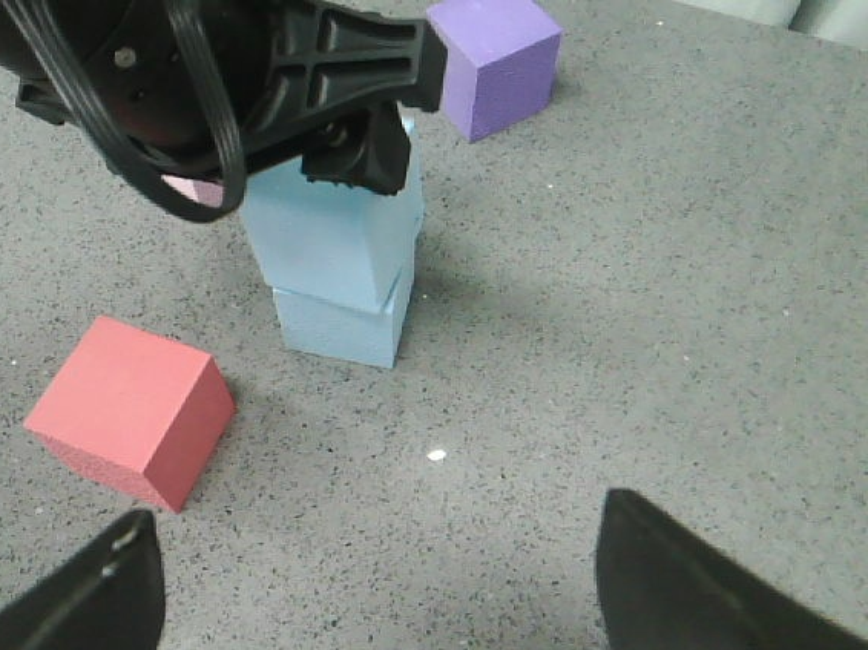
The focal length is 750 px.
How far is it from the red cube at (137, 410) over to the purple cube at (502, 42)? Use inches. Number only.
11.5
open gripper how much for the red cube at (137, 410)? Use inches. Number only.
3.2
closer to camera: the red cube at (137, 410) or the purple cube at (502, 42)?
red cube
